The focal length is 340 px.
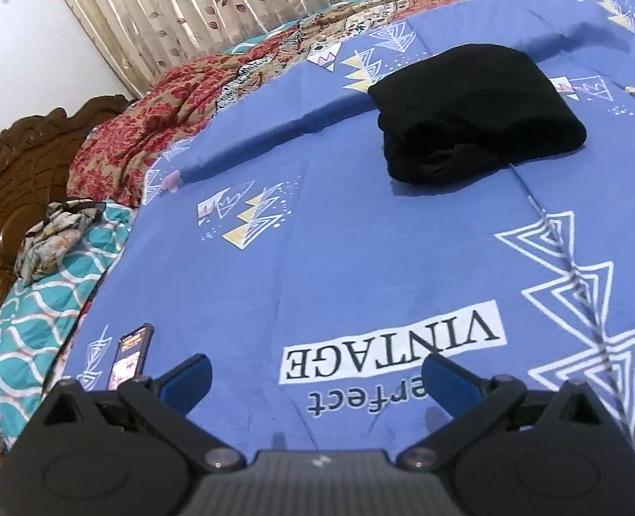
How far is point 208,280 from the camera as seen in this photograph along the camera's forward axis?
1.288 feet

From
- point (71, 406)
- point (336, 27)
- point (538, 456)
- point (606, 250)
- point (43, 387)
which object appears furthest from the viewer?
point (336, 27)

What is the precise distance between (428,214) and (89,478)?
311 millimetres

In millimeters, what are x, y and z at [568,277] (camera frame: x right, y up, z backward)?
(177, -11, -188)

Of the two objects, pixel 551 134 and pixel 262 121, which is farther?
pixel 262 121

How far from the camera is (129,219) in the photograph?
0.75 metres

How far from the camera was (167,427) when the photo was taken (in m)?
0.07

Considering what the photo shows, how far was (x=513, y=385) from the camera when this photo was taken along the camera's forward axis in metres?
0.08

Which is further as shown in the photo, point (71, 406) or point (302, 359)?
point (302, 359)

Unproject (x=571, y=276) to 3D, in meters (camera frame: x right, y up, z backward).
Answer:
(0.179, -0.010, -0.186)

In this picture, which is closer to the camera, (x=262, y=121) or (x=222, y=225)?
(x=222, y=225)

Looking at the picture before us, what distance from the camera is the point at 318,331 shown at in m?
0.27

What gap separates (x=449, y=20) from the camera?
0.48 metres

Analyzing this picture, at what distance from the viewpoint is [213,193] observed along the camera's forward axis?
0.61 meters

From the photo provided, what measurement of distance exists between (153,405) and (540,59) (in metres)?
0.67

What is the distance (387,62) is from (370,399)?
0.56m

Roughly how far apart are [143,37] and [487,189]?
1553 mm

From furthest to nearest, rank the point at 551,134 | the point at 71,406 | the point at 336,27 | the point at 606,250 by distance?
the point at 336,27
the point at 551,134
the point at 606,250
the point at 71,406

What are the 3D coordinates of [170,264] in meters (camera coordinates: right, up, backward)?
(-0.227, -0.008, -0.484)

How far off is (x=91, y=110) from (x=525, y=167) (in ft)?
4.82

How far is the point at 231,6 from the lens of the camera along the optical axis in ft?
3.38

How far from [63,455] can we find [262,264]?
31.9 cm

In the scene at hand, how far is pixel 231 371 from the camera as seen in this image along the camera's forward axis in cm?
27.5
